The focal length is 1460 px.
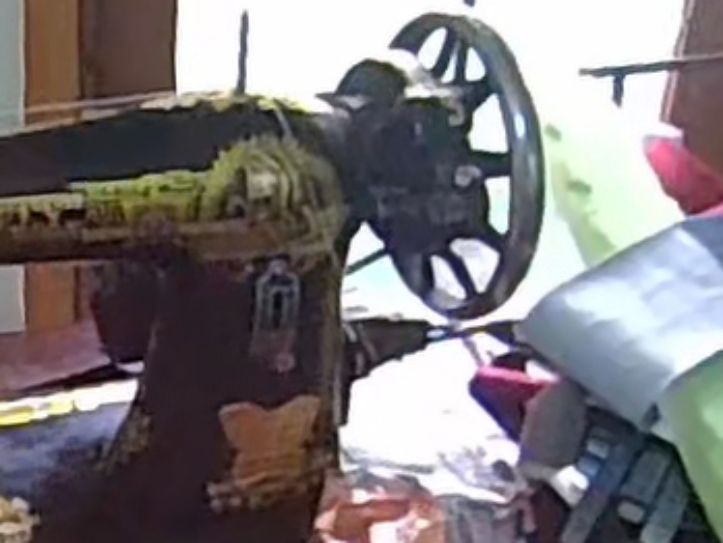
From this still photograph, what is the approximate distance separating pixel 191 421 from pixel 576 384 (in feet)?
0.577

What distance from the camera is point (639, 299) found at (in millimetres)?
674

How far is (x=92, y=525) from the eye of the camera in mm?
620

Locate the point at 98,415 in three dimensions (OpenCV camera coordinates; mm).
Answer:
(-127, 69, 696)

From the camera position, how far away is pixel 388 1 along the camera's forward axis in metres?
0.963

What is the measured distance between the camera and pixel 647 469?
662 mm

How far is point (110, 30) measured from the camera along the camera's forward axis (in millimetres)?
855

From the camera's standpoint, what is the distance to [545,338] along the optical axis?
662 millimetres

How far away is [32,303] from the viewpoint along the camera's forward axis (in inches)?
32.68

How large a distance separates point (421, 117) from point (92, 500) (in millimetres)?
221

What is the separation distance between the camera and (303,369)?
62.7 cm

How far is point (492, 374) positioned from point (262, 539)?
0.611 feet

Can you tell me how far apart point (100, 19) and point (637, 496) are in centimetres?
41.3

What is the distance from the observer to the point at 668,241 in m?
0.711

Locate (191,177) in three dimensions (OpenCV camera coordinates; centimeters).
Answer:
(-6.6, -3.6, 56.0)

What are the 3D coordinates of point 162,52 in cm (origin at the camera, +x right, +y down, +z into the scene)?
(-12.1, -13.3, 88.0)

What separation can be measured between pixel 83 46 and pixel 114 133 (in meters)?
0.317

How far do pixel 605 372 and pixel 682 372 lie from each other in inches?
1.30
